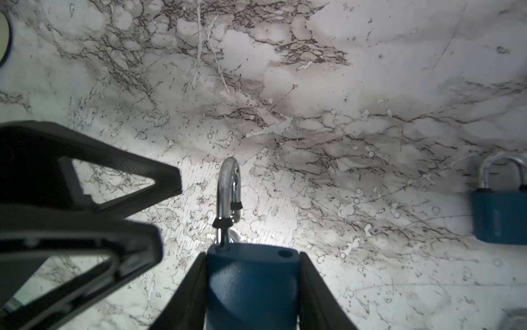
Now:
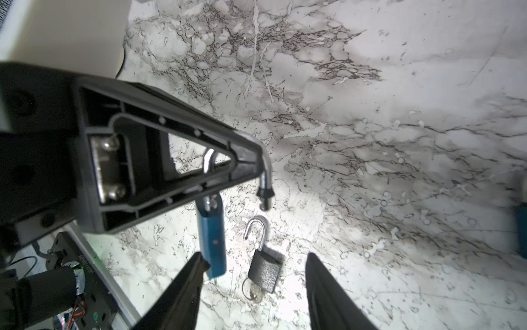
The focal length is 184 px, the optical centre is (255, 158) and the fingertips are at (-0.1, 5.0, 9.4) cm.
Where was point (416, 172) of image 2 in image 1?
[386, 165]
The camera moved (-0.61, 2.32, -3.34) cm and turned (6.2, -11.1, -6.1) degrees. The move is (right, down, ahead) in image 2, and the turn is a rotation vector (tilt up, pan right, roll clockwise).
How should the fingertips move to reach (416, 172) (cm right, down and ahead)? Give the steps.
In image 1: (386, 165)
Lens distortion: small
With the camera's turn undone = (386, 165) rotated by (-6.2, 11.1, 6.1) degrees = (449, 207)
Shift in y = 207 - 172 = 35 px
Pixels from centre = 207 - 158 = 49 px
Depth = (focal length · move down - pixels from centre · move ahead) / shift = (184 · 2.32 - 49 · (-3.34)) / 35 = (426.88 - (-163.66)) / 35 = 590.54 / 35 = 16.9 cm
Right of the camera = (x - centre x) · depth / focal length = (416 - 255) · 16.9 / 184 = 14.8 cm
Down from the camera = (y - centre y) · depth / focal length = (172 - 158) · 16.9 / 184 = 1.3 cm
From the fingertips = (right, down, depth) - fingertips = (14.8, 1.3, 16.9) - (-0.1, 5.0, 9.4) = (14.9, -3.7, 7.5) cm
Between the fingers? no
